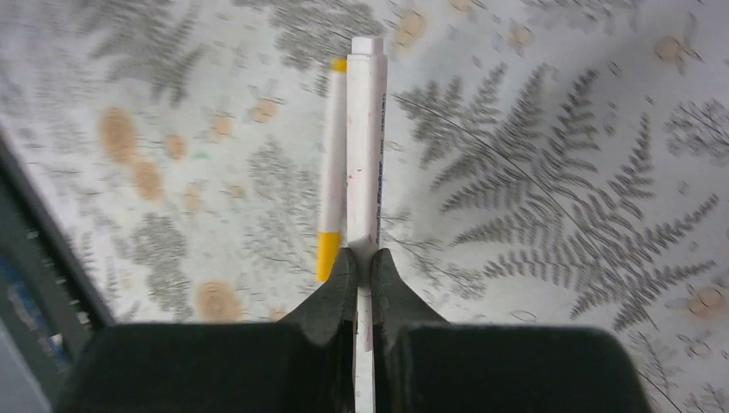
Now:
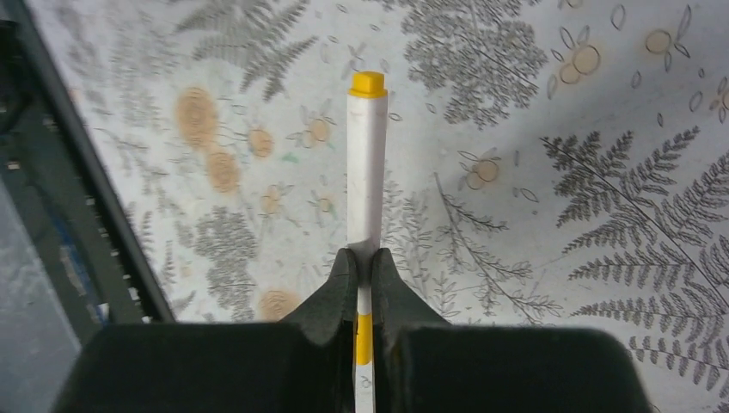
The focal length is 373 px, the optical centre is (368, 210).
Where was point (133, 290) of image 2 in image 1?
[82, 314]
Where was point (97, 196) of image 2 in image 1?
[39, 229]
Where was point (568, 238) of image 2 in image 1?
[432, 177]
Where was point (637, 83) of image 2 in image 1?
[453, 34]
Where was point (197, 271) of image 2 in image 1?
[137, 280]
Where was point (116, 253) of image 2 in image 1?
[62, 280]
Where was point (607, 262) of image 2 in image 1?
[466, 192]
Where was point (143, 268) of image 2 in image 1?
[88, 289]
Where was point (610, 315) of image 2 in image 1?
[479, 238]
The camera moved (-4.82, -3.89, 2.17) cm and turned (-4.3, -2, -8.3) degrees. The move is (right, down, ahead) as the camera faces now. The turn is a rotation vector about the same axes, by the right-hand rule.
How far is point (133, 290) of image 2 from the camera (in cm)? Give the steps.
Same point in image 1: (82, 314)
Lens distortion: small
Without the rotation = (82, 314) rotated by (4.3, 2, 8.3) degrees = (96, 243)
Disparity in y = 243 - 290 = -47 px
Pixels from centre = 243 - 210 = 33 px
Depth = (focal length * move down - pixels from centre * move ahead) / disparity = (373 * (-3.89) - 33 * 2.17) / (-47) = (-1450.97 - 71.61) / (-47) = -1522.58 / (-47) = 32.4 cm
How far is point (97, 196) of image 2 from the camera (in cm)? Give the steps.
Same point in image 1: (39, 229)
Lens distortion: small
Without the rotation = (39, 229) rotated by (4.3, 2, 8.3) degrees = (63, 155)
Disparity in y = 155 - 196 = -41 px
Pixels from centre = 155 - 210 = -55 px
Depth = (focal length * move down - pixels from centre * move ahead) / disparity = (373 * (-3.89) - (-55) * 2.17) / (-41) = (-1450.97 - (-119.35)) / (-41) = -1331.62 / (-41) = 32.5 cm
